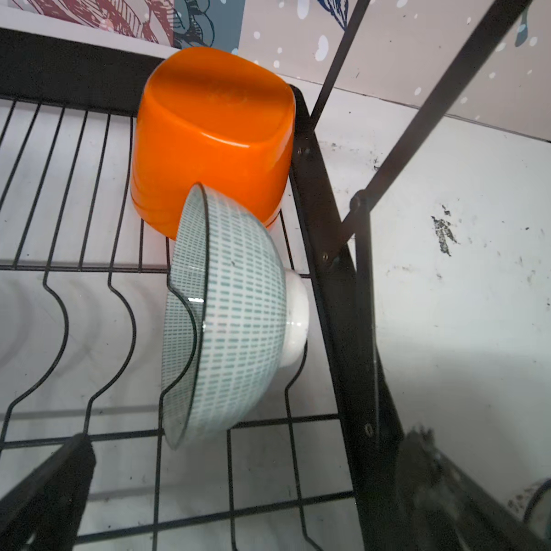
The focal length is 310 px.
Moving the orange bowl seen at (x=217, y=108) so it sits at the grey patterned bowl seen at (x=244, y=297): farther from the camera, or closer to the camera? Closer
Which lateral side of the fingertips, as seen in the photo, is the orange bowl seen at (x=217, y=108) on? Left
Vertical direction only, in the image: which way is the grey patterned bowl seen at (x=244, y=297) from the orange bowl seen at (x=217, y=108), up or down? Down
